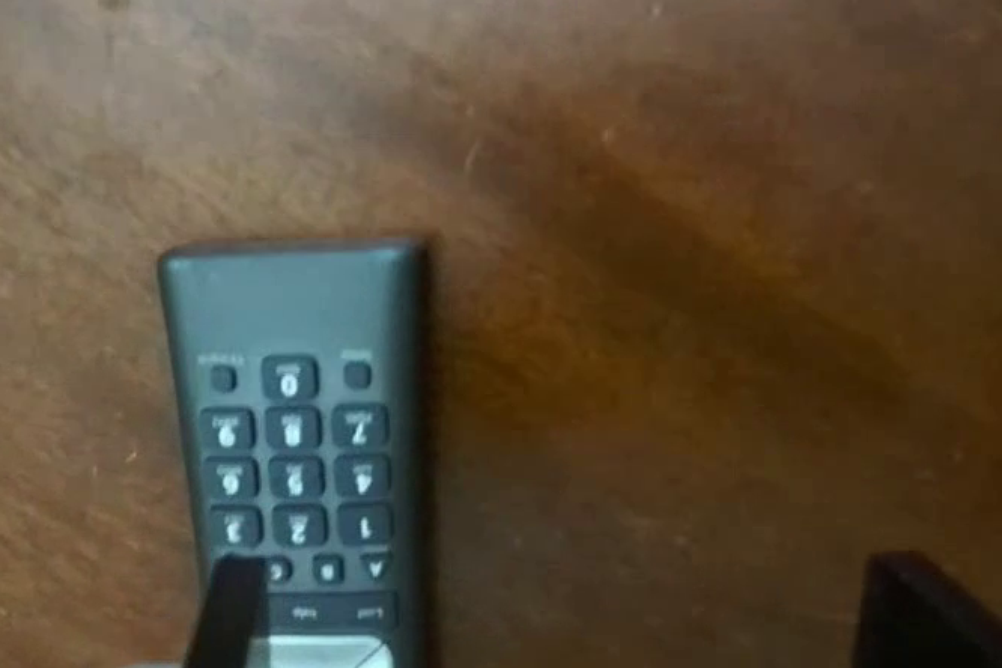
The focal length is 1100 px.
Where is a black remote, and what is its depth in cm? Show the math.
Location: (291, 312)
Endpoints: (195, 519), (424, 514)
Span in the image = √((424 − 195)² + (519 − 514)²) = 229 px
Actual span ≈ 4.7 cm
Depth = focal length × actual span / span in the image = 1100 × 4.7 / 229 = 22.6 cm
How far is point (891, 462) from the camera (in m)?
0.227
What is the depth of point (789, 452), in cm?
22.8
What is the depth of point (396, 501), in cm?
22.1
